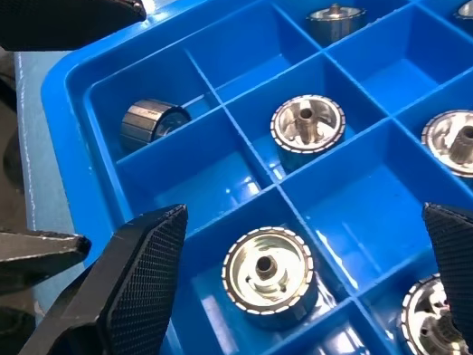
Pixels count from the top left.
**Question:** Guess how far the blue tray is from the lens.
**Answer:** 22.3 centimeters

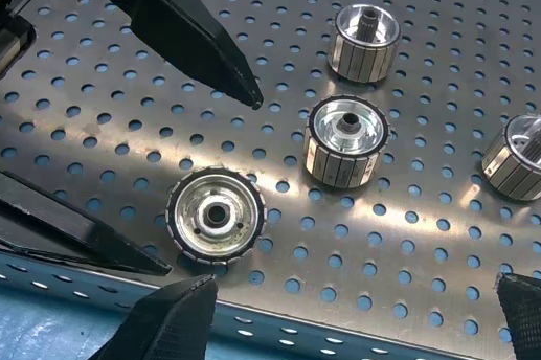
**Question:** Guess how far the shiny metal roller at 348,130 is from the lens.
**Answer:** 18.8 centimeters

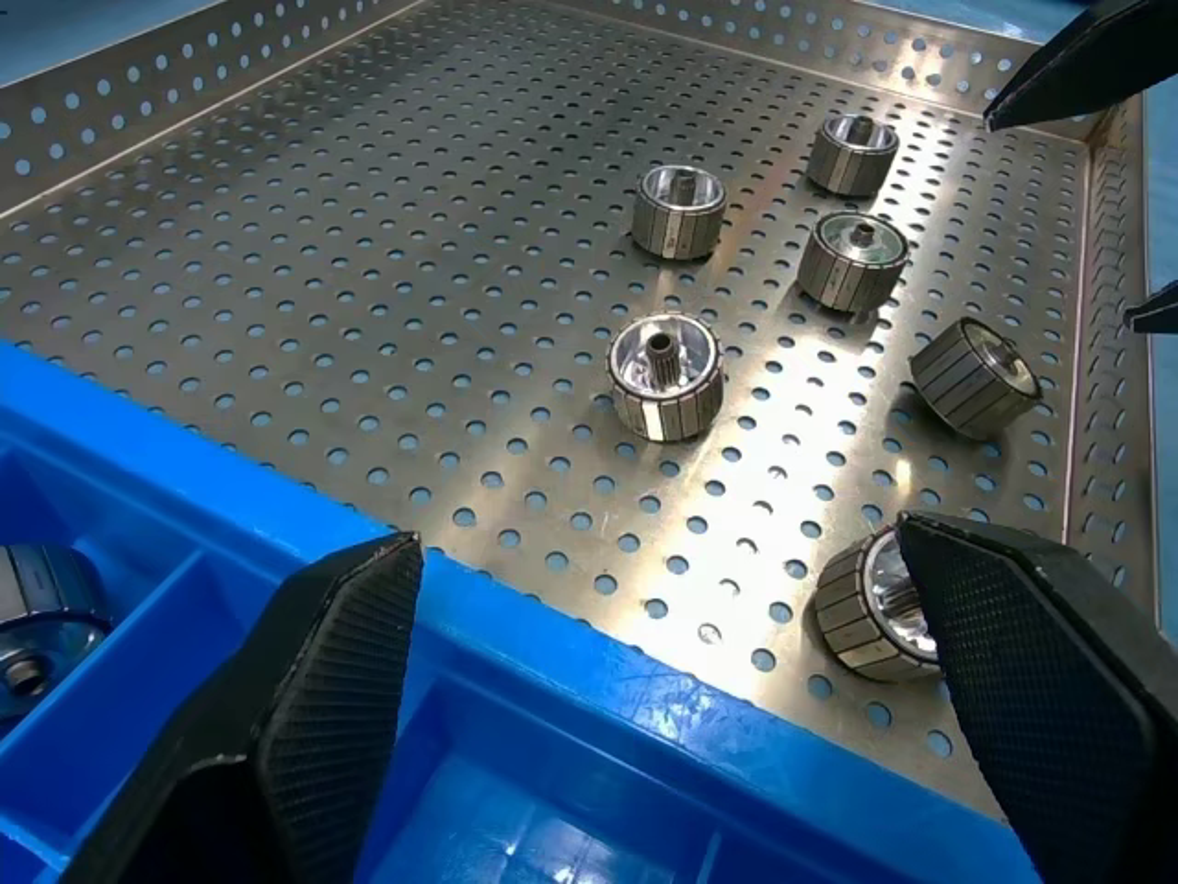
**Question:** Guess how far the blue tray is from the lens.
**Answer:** 13.6 centimeters

